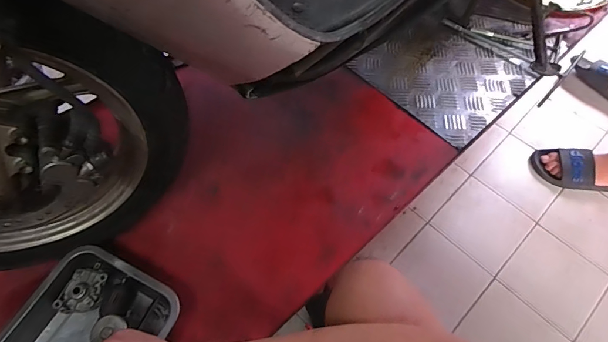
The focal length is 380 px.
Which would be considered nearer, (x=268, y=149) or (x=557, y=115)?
(x=268, y=149)

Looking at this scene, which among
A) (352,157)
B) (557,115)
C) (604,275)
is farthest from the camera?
(557,115)

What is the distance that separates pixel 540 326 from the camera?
855mm

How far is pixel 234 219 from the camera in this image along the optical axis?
665 millimetres

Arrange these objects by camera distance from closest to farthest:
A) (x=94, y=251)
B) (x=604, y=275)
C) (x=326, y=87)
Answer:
(x=94, y=251), (x=326, y=87), (x=604, y=275)

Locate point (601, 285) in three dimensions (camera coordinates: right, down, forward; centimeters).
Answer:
(70.2, 27.1, 88.7)

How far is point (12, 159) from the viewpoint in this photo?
14.99 inches

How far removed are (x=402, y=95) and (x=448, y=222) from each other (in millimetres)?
395

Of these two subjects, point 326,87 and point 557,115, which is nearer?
point 326,87

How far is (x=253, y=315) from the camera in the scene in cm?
57.5

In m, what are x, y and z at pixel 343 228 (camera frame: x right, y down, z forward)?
(0.067, 0.098, 0.642)

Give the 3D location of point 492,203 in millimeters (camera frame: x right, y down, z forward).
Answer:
(503, 85, 1002)

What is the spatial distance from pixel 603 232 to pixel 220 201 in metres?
0.954

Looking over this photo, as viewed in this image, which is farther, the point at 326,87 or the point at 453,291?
the point at 453,291

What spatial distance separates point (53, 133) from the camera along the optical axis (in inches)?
15.56

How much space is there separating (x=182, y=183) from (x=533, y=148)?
959mm

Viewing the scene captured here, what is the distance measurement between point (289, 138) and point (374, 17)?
341mm

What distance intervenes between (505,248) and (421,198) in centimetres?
23.5

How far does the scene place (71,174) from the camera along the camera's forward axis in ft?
1.374

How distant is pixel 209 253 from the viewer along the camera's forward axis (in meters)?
0.636

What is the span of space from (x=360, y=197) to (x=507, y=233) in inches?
20.44

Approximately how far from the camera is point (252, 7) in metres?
0.295

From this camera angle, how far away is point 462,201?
1.008 m
